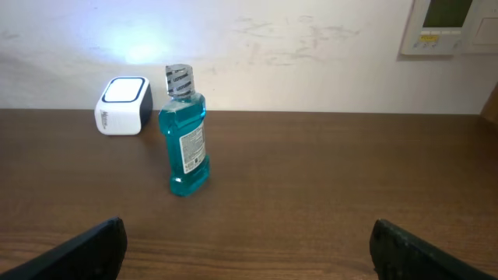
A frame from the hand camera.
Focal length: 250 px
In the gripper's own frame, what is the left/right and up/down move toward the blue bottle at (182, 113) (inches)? left 3.1 in and down 1.0 in
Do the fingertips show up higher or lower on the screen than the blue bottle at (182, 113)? lower
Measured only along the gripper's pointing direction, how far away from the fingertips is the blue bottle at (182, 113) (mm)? 214 mm
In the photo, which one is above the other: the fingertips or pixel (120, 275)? the fingertips
